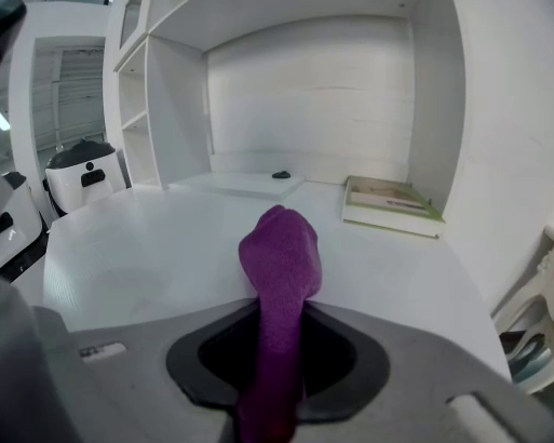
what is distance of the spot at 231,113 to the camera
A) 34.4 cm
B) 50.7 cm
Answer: B) 50.7 cm
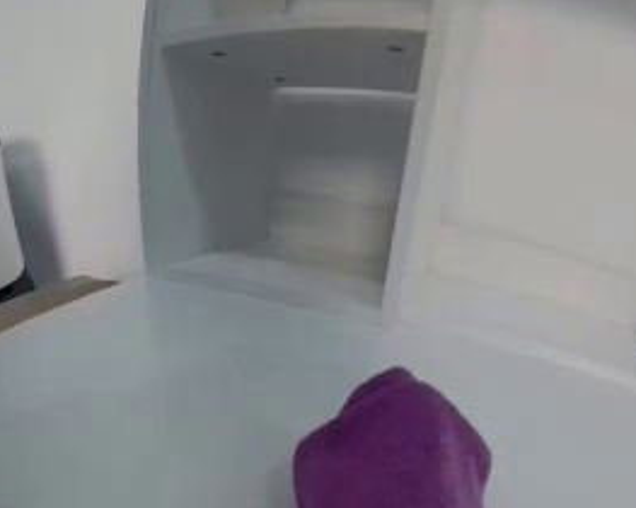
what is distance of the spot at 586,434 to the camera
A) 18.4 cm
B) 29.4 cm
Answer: A) 18.4 cm
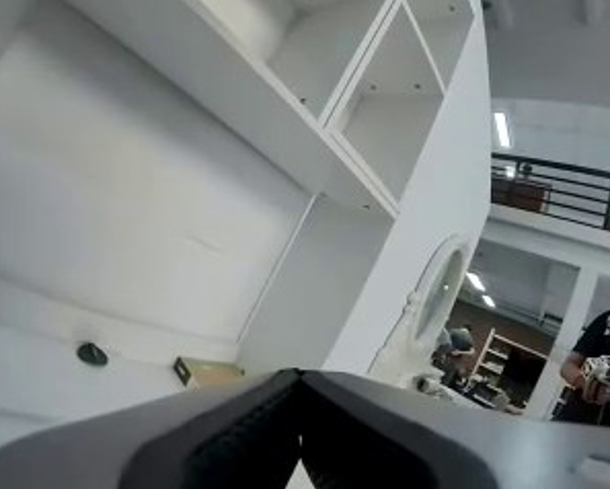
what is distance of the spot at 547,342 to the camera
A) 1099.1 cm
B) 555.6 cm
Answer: B) 555.6 cm
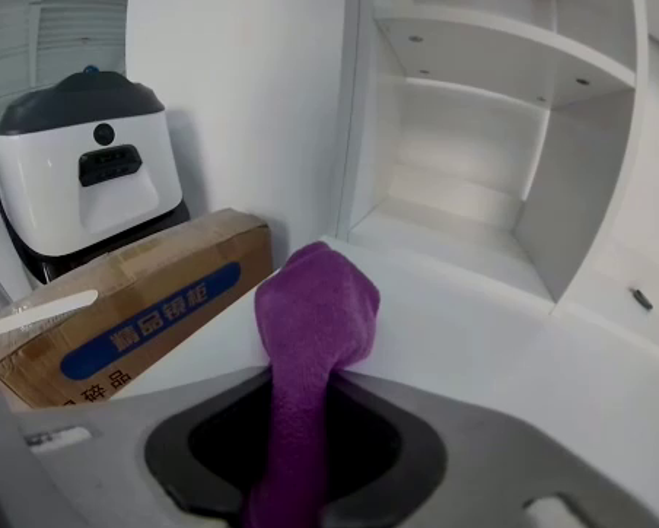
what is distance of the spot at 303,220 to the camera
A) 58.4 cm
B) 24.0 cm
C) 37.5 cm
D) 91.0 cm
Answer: A) 58.4 cm
